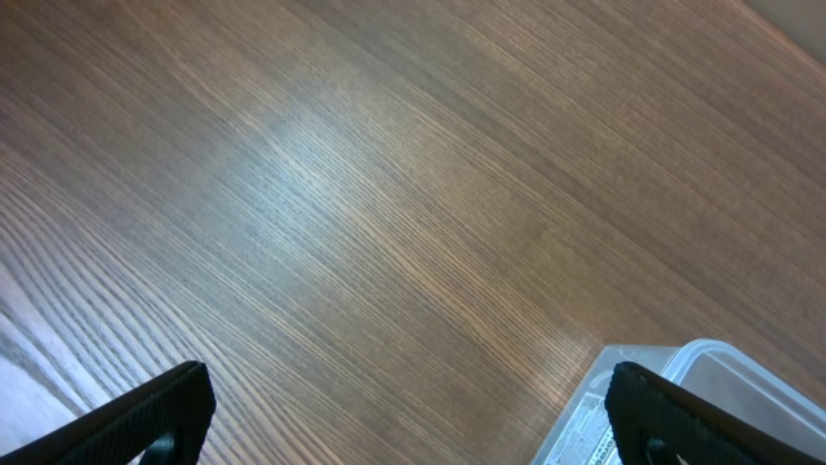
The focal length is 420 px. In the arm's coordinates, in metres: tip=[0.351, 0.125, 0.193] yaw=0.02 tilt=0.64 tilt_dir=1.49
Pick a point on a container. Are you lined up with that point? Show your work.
Container: at (790, 425)
Spot straight below the gripper: (390, 334)
Error right in the image ≈ 0.302 m
Error up in the image ≈ -0.066 m
Image right, in the arm's axes = (cos(yaw), sin(yaw)) = (cos(0.02), sin(0.02)) = (1.000, 0.020)
Image up, in the arm's axes = (-sin(yaw), cos(yaw)) = (-0.020, 1.000)
Move = error right · image right + error up · image up = 0.302 · (1.000, 0.020) + (-0.066) · (-0.020, 1.000) = (0.303, -0.060) m
New position = tip + move = (0.351, 0.125) + (0.303, -0.060) = (0.654, 0.065) m
Distance to move = √(0.303² + (-0.060)²) = 0.309 m
Lined up (within 0.02 m)? 0.309 ≥ 0.02, so no
